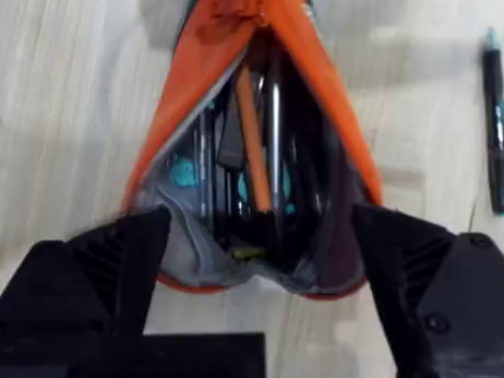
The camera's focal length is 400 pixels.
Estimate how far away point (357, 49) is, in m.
0.299
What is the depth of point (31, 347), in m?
0.104
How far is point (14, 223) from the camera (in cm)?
27.0
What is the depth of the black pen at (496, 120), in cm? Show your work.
Physical span ≈ 14.3 cm
Endpoints: (491, 29), (503, 213)
Span in the image = sqrt((503 - 491)^2 + (213 - 29)^2) = 184 px
Distance from the camera = focal length * physical span / span in the image = 400 * 14.3 / 184 = 31.1 cm
